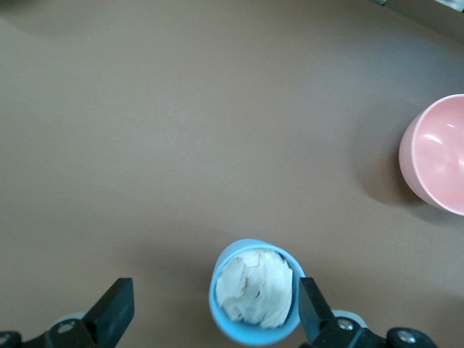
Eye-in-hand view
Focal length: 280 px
end effector tip to the blue cup distance: 9 centimeters.
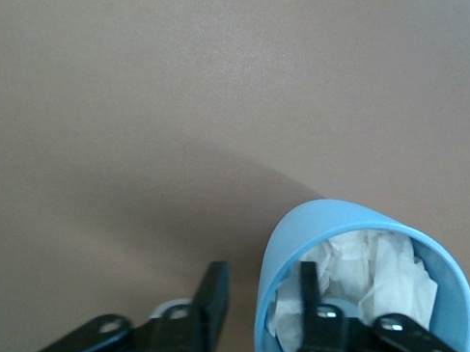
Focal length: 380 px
end effector tip to the blue cup distance: 8 centimeters.
